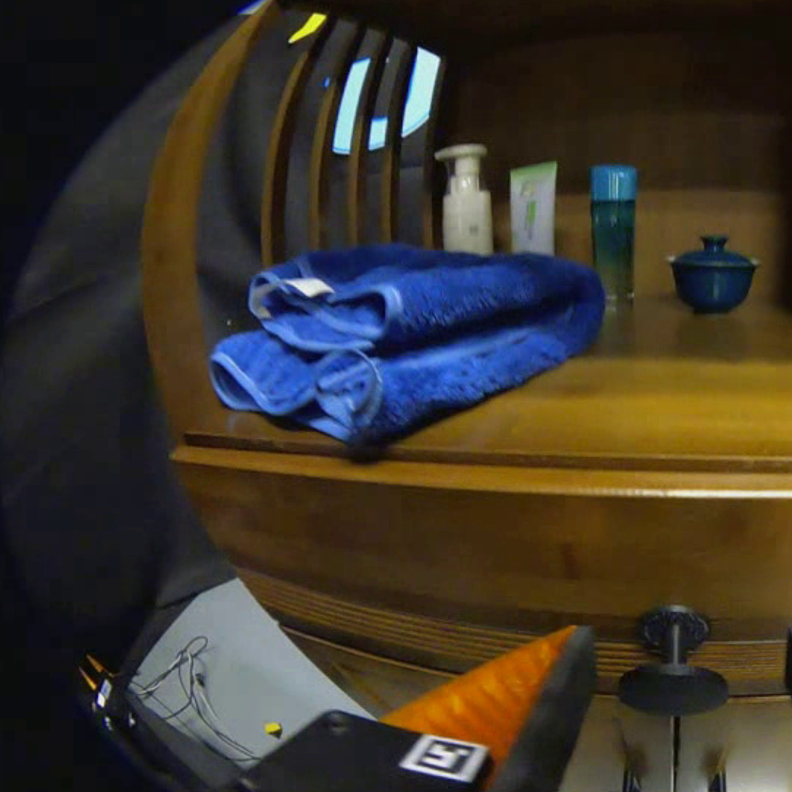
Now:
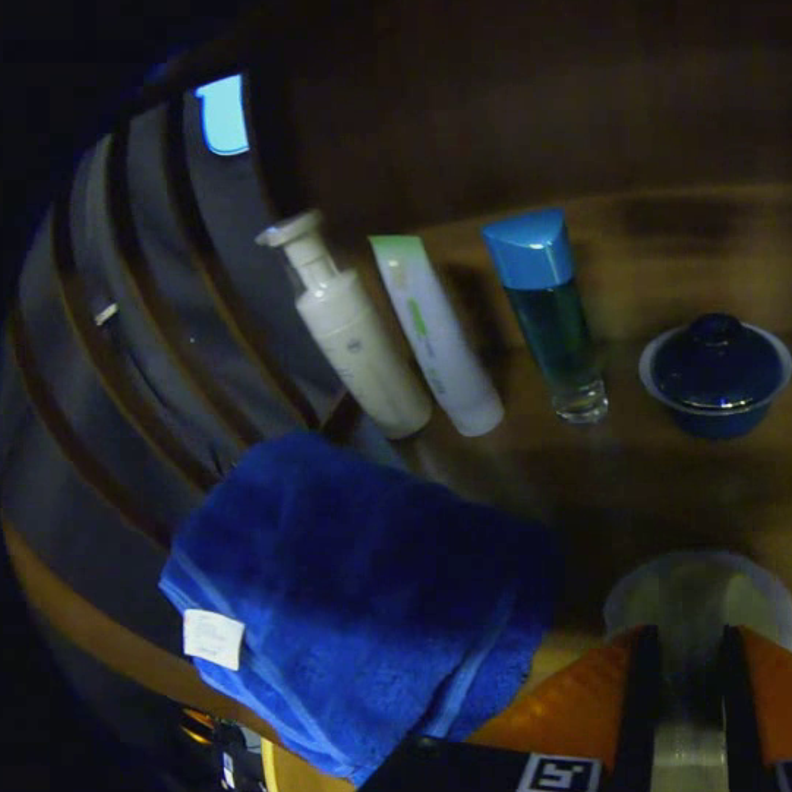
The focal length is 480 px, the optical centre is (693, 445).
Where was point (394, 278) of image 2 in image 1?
[522, 189]
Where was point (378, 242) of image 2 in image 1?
[516, 174]
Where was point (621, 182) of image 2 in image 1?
[661, 184]
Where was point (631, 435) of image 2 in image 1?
[655, 312]
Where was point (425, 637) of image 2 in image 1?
[519, 269]
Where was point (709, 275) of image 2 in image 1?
hidden
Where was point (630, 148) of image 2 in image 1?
[670, 164]
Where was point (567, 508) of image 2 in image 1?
[600, 328]
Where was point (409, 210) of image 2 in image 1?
hidden
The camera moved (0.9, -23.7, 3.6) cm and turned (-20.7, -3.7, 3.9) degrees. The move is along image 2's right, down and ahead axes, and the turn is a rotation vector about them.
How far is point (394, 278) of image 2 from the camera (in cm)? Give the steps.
In image 1: (522, 189)
Lens distortion: too large to triangulate
Depth ≈ 19.4 cm
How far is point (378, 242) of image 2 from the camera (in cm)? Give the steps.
In image 1: (516, 174)
Lens distortion: too large to triangulate
Depth ≈ 18.2 cm
